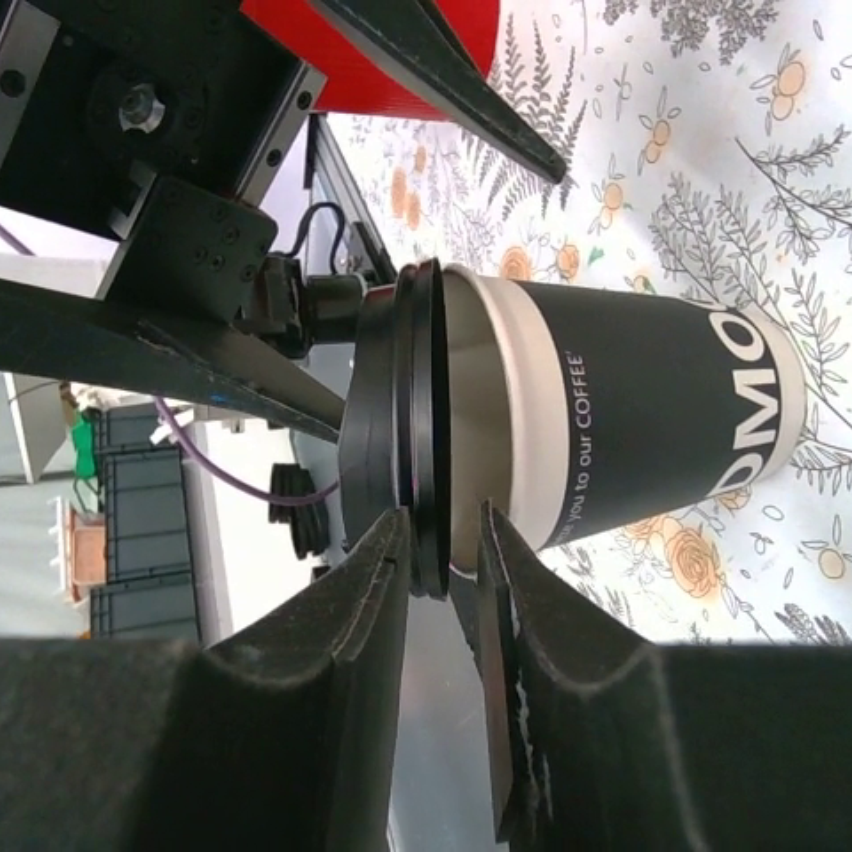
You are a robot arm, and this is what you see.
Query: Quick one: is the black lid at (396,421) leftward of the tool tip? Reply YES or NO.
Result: YES.
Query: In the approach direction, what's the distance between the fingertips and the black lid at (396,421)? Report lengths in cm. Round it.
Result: 2
